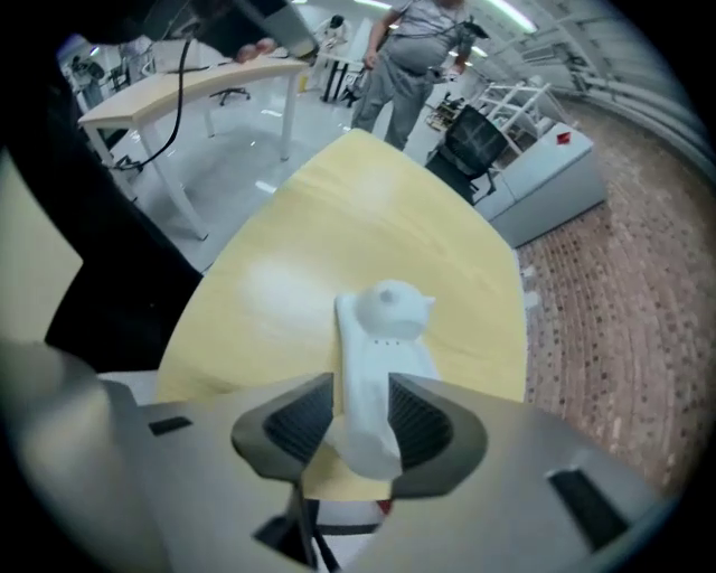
Input: Depth-wise, how much farther is the spot at (x=471, y=280) than the spot at (x=274, y=293)?
Output: 0.12 m.
Input: distance from camera to the spot at (x=367, y=366)?
Output: 0.13 m.
Input: Find the depth of the spot at (x=350, y=310).
Output: 0.15 m.
Input: what is distance of the spot at (x=366, y=208) to the camera
Output: 0.22 m.
Input: For this image, is the spot at (x=318, y=264) less than 0.3 m away from the camera? Reply YES or NO.
Output: YES.
